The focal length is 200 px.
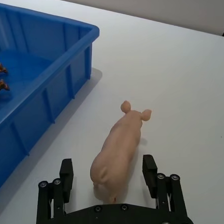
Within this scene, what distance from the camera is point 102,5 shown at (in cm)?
48.4

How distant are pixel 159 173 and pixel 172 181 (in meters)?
0.01

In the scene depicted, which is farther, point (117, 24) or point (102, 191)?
point (117, 24)

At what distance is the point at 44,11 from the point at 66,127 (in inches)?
13.63

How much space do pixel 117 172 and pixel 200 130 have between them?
145mm

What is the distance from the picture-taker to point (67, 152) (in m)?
0.21

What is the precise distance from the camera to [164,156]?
0.21 metres

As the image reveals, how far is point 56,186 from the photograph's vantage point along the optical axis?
14.0 cm

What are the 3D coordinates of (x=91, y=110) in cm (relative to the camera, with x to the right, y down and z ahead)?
(-2.7, -0.2, 25.0)

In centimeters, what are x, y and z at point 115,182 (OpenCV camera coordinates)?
(0.2, 5.1, 14.3)

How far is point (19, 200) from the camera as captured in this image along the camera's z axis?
169mm

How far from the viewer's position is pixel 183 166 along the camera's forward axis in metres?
0.21

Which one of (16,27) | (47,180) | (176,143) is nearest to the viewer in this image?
(47,180)

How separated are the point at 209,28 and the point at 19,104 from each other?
1.441ft

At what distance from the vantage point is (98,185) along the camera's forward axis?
146 millimetres

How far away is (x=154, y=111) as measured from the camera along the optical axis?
0.26 m

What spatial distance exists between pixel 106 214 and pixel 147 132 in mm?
139

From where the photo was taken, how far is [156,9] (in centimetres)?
45.0

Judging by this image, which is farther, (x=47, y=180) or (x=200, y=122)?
(x=200, y=122)

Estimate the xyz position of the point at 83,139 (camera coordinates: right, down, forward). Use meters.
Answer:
(-0.032, 0.031, 0.220)

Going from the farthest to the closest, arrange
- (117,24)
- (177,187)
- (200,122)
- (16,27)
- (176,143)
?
(117,24)
(16,27)
(200,122)
(176,143)
(177,187)

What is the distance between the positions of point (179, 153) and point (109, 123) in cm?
8.6
